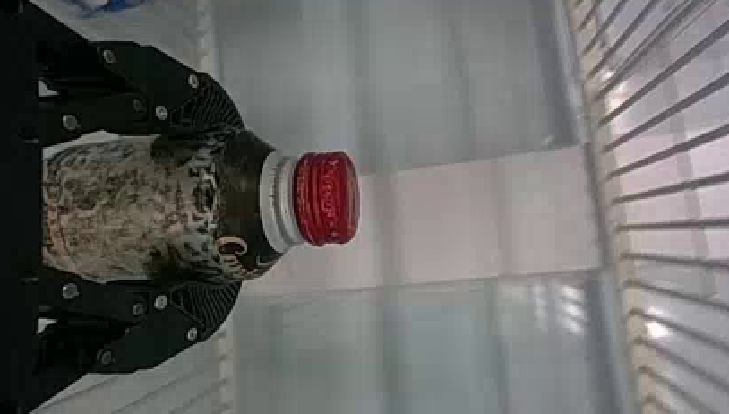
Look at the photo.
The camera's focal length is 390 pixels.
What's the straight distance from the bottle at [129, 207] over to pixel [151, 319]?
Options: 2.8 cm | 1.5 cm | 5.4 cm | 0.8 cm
5.4 cm
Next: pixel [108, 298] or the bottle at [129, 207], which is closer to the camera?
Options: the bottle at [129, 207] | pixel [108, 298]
pixel [108, 298]
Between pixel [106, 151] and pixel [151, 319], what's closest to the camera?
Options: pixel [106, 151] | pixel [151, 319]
pixel [151, 319]
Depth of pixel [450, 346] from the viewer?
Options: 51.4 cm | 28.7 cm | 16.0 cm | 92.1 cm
28.7 cm
